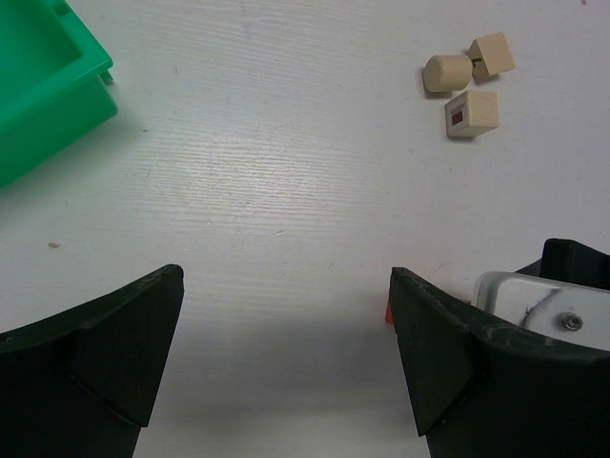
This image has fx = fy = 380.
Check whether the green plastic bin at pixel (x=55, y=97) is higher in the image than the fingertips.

yes

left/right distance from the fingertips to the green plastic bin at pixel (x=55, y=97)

left: 11.9 centimetres

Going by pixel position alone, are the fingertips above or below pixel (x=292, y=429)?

above

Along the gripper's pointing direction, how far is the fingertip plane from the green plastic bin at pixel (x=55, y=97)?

9.1 centimetres

